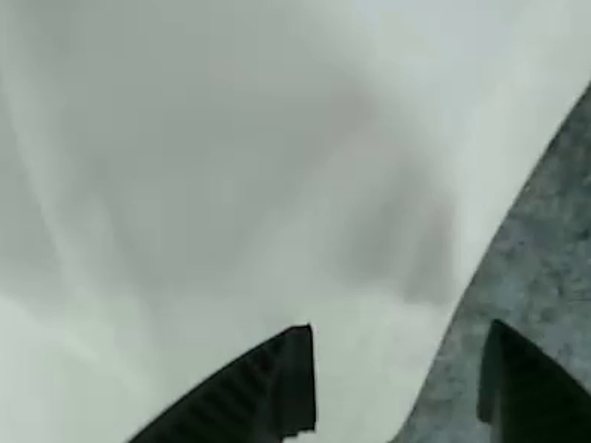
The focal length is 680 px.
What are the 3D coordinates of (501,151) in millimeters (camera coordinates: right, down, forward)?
(41, -14, 134)

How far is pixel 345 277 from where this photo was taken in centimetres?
14.8

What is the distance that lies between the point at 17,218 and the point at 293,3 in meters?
0.07

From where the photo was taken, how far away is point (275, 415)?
11.6cm

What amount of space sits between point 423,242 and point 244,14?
5.8cm

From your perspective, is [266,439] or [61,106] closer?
[266,439]

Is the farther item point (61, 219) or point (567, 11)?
point (61, 219)

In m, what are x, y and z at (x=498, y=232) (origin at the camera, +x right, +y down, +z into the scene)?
(0.043, 0.002, 0.141)

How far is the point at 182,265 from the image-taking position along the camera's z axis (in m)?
0.15

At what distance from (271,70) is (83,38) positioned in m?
0.04

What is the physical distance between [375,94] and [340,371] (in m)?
0.07

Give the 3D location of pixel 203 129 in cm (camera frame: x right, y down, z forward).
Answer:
(-1.8, -1.8, 13.6)

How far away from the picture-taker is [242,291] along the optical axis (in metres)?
0.15

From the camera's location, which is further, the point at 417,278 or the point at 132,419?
the point at 132,419

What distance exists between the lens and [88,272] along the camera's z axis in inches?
5.95

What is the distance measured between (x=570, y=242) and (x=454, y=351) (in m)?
0.04

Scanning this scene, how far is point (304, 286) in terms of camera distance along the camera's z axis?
15.0cm

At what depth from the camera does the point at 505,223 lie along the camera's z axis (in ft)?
0.46

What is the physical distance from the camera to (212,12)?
127 millimetres

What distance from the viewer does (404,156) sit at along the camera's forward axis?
0.14m

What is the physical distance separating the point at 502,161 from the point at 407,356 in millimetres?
51

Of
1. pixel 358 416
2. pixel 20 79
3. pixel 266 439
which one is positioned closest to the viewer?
pixel 266 439

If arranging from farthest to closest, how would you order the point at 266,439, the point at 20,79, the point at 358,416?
the point at 358,416
the point at 20,79
the point at 266,439
